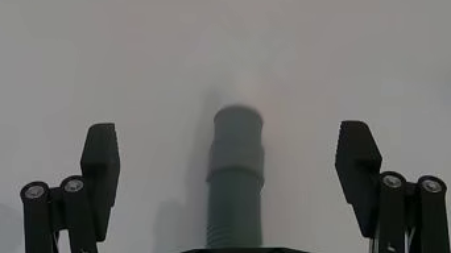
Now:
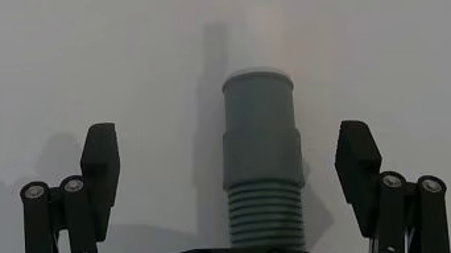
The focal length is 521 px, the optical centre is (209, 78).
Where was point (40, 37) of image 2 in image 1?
[84, 116]
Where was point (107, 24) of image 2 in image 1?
[130, 113]
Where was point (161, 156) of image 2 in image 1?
[157, 199]
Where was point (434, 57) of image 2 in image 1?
hidden
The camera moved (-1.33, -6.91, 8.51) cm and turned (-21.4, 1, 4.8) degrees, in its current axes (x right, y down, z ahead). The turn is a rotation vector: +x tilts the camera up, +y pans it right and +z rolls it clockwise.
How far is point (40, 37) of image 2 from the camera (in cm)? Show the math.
Same point in image 1: (84, 116)
Lens distortion: small
With the camera's turn undone = (84, 116) rotated by (21.4, -1, -4.8) degrees = (64, -72)
Parallax in y = -72 − 37 = -109 px
Pixels from centre = -72 − 78 = -150 px
Depth = (focal length × move down − pixels from centre × move ahead) / parallax = (521 × (-6.91) − (-150) × 8.51) / (-109) = (-3600.11 − (-1276.5)) / (-109) = -2323.61 / (-109) = 21.3 cm
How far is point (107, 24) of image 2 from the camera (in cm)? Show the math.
Same point in image 1: (130, 113)
Lens distortion: small
With the camera's turn undone = (130, 113) rotated by (21.4, -1, -4.8) degrees = (112, -79)
Parallax in y = -79 − 24 = -103 px
Pixels from centre = -79 − 78 = -157 px
Depth = (focal length × move down − pixels from centre × move ahead) / parallax = (521 × (-6.91) − (-157) × 8.51) / (-103) = (-3600.11 − (-1336.07)) / (-103) = -2264.04 / (-103) = 22.0 cm
